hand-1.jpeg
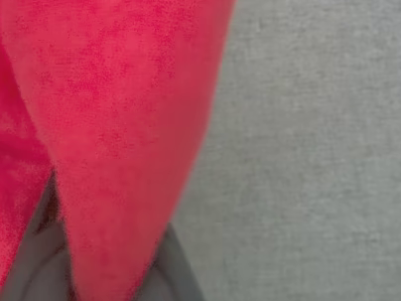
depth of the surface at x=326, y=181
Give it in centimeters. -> The distance from the camera to the surface at x=326, y=181 comes out to 18.5 cm.
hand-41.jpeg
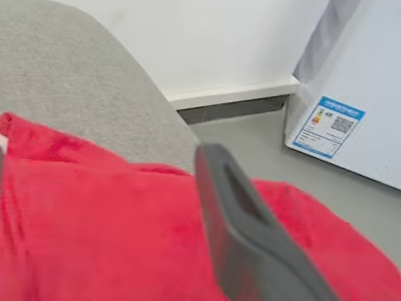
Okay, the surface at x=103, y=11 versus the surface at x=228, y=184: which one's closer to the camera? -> Of the surface at x=103, y=11 and the surface at x=228, y=184, the shallower in depth is the surface at x=228, y=184.
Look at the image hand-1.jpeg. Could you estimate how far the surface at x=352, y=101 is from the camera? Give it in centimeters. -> The depth of the surface at x=352, y=101 is 19.0 cm.
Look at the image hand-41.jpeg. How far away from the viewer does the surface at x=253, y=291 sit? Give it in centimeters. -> Measured from the camera, the surface at x=253, y=291 is 8.3 cm away.
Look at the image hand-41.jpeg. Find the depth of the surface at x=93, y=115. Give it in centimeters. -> Judging by eye, the surface at x=93, y=115 is 29.6 cm from the camera.
